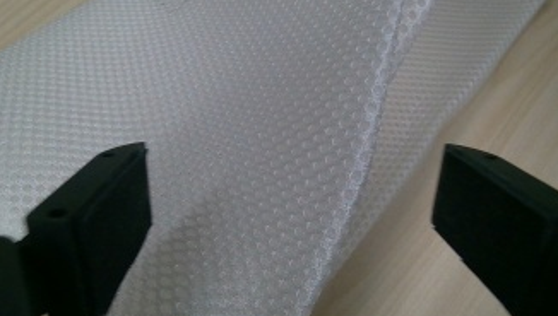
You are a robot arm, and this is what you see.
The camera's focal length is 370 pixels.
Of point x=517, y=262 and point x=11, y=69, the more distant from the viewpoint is point x=11, y=69.
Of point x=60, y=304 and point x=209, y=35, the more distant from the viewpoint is point x=209, y=35.
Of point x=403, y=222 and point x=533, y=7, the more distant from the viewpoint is point x=533, y=7.
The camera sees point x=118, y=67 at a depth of 18.8 centimetres.
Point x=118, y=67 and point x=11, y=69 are 5.1 centimetres apart.
